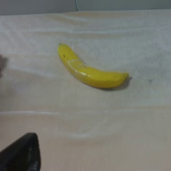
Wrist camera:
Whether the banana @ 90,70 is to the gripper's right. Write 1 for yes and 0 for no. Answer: 0
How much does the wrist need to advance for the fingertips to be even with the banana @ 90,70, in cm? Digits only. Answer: 33
